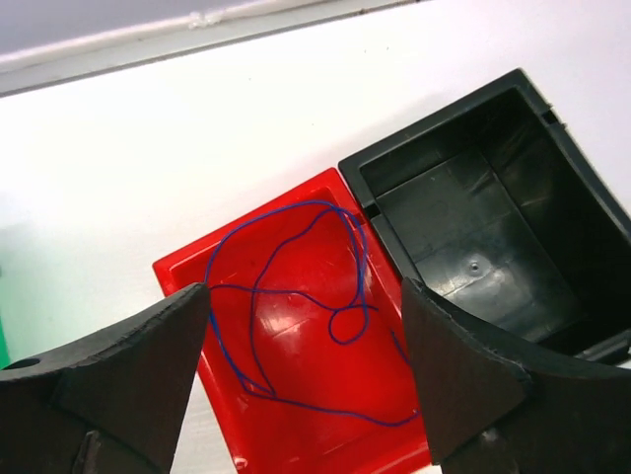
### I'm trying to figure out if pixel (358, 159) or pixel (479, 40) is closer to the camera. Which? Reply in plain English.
Pixel (358, 159) sits closer.

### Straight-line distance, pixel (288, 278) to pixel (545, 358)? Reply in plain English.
Around 224 mm, point to point.

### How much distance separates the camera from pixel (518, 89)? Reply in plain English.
Depth: 217 mm.

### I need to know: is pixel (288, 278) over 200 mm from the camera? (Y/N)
Y

